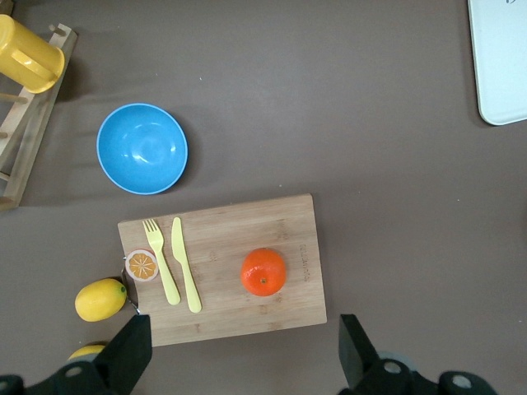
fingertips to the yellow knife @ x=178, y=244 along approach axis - 37.1 cm
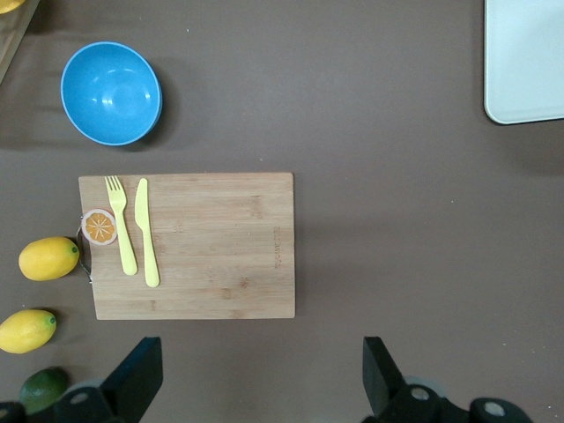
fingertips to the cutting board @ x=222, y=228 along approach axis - 37.0 cm
